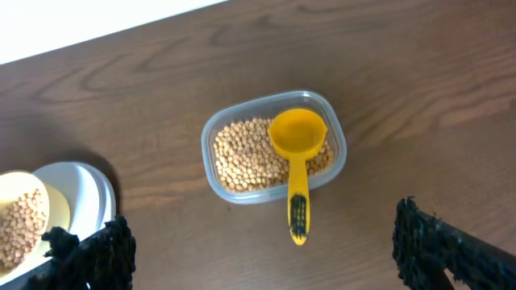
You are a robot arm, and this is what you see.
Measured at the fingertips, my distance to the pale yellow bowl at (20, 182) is 37 centimetres.
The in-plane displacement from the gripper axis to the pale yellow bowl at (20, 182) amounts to 29 centimetres left and 11 centimetres down.
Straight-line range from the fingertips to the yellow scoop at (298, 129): 24 centimetres.
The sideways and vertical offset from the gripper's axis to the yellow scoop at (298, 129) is 5 centimetres right and 5 centimetres down.
